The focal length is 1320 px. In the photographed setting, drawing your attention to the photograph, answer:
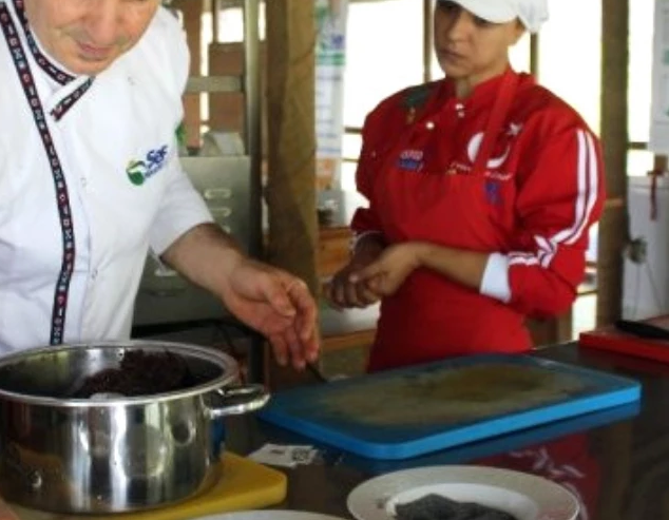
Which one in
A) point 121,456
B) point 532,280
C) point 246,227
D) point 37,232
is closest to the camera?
point 121,456

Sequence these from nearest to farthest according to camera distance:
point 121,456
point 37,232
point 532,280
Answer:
point 121,456
point 37,232
point 532,280

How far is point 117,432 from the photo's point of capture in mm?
1269

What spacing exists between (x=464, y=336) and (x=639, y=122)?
5813mm

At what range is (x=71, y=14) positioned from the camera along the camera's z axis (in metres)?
1.46

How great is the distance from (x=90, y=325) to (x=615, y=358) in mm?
942

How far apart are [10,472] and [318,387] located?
66 centimetres

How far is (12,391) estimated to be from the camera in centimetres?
133

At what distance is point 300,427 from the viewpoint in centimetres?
173

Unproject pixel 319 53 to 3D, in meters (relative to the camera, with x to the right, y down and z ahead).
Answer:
(-0.09, -1.23, 7.77)

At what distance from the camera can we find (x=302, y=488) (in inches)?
59.7

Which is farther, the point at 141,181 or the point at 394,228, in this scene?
the point at 394,228

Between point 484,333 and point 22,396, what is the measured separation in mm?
1266

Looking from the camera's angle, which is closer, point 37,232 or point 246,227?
point 37,232

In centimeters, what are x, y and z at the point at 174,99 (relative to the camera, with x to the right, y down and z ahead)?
(-23, -23, 186)

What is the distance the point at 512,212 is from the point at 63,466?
1269 mm

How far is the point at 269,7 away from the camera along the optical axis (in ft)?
11.0

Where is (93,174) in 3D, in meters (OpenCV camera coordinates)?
(-0.31, -0.11, 1.69)

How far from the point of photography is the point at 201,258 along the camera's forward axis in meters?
1.86

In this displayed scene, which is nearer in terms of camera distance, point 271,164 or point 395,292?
point 395,292

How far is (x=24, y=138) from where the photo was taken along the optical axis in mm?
1608

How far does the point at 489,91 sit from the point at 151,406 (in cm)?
136

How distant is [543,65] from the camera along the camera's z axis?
7.89 metres
